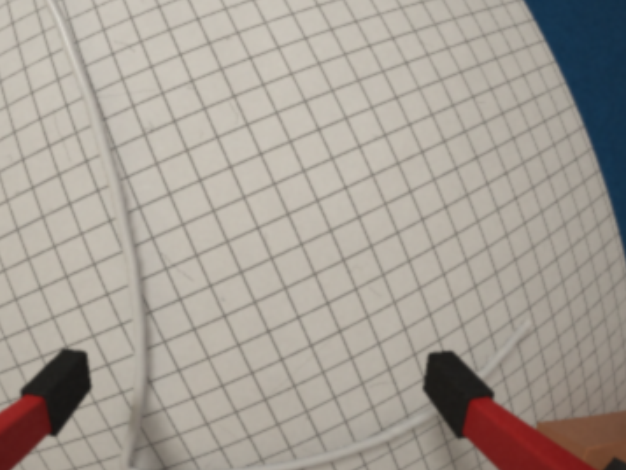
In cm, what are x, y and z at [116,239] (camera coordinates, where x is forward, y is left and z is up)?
(15.5, 7.6, -0.3)

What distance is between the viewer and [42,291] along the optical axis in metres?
0.148

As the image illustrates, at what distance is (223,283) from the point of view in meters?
0.164

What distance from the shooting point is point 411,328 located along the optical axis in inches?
7.14

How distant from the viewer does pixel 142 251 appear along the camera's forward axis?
157mm

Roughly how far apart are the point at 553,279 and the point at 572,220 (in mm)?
34

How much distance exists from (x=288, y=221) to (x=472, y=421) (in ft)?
0.334

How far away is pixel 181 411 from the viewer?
160 mm

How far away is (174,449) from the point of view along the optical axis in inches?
6.27

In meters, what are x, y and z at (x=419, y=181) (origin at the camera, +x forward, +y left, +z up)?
(0.182, -0.047, 0.023)

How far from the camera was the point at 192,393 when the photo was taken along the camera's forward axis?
16.1 cm

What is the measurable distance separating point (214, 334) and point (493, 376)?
0.134 metres

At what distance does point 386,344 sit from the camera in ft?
0.587
